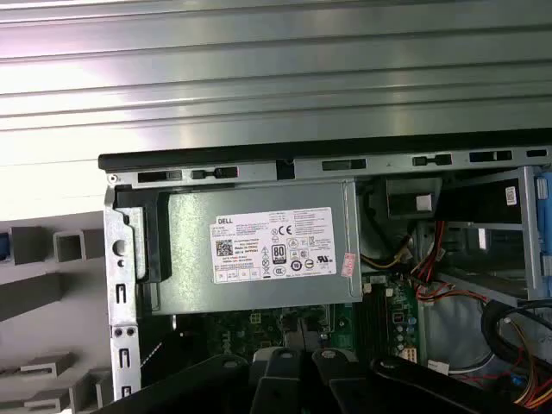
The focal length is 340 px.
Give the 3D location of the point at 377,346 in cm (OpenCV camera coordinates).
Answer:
(10.5, 14.0, 35.2)

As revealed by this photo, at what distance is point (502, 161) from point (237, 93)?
266mm

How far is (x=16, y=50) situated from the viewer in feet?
1.23

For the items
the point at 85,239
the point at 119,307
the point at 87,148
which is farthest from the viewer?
the point at 87,148

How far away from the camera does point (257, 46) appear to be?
0.38 meters

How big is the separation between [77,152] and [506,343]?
47.9 cm

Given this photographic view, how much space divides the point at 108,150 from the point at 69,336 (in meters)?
0.21

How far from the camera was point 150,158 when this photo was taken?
20.5cm

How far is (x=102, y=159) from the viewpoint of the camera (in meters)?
0.20

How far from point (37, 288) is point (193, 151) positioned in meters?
0.25

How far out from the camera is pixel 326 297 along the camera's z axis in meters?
0.22

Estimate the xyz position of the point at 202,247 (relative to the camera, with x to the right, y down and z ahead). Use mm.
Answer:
(-46, 23, 215)

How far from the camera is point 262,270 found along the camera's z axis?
21.6cm

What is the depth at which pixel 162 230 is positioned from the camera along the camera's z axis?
20.9 cm

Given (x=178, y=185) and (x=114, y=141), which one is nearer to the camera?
(x=178, y=185)

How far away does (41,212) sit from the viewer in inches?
14.63

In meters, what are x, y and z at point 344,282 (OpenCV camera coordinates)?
(0.043, 0.045, 0.216)

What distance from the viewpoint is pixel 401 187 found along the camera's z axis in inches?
8.69

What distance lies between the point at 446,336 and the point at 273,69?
13.75 inches

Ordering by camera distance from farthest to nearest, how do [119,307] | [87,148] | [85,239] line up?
[87,148] → [85,239] → [119,307]

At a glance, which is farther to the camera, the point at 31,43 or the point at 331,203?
the point at 31,43

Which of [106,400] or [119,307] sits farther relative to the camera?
[106,400]

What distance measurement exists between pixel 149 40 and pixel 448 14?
0.34 m
